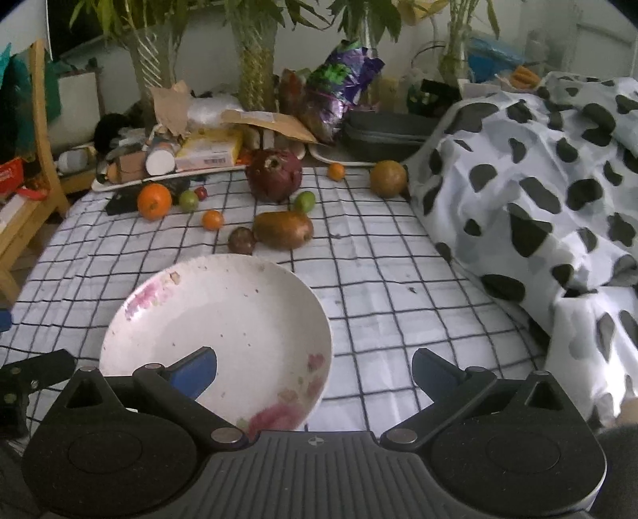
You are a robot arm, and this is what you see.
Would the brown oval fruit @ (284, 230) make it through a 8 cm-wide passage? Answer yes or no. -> Yes.
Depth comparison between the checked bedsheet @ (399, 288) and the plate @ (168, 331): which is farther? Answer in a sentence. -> Looking at the checked bedsheet @ (399, 288) and the plate @ (168, 331), the one further back is the checked bedsheet.
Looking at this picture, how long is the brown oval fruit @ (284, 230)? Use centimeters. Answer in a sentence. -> Lengthwise, the brown oval fruit @ (284, 230) comes in at around 7.1 cm.
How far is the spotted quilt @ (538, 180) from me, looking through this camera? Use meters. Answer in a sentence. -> From the viewpoint of this photo, the spotted quilt @ (538, 180) is 0.328 m away.
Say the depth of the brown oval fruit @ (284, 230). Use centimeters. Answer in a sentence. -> The distance between the lens and the brown oval fruit @ (284, 230) is 32.0 cm.
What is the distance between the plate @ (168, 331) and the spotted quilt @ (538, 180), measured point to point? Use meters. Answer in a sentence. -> The distance from the plate @ (168, 331) to the spotted quilt @ (538, 180) is 0.507 m.
